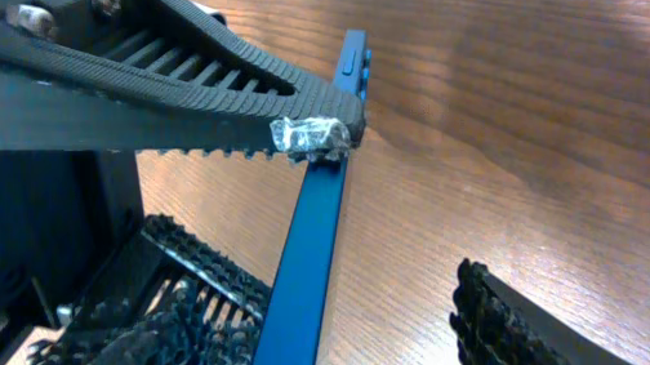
Estimate depth: the surface at column 317, row 188. Answer: 7.8cm
In this picture, how far from the camera is the surface at column 191, row 236? Answer: 15.4cm
Looking at this photo, is the surface at column 29, row 275 or the surface at column 573, row 292 farther from where the picture was taken? Answer: the surface at column 573, row 292
How much distance separates the camera from the surface at column 274, row 319? Answer: 6.1cm
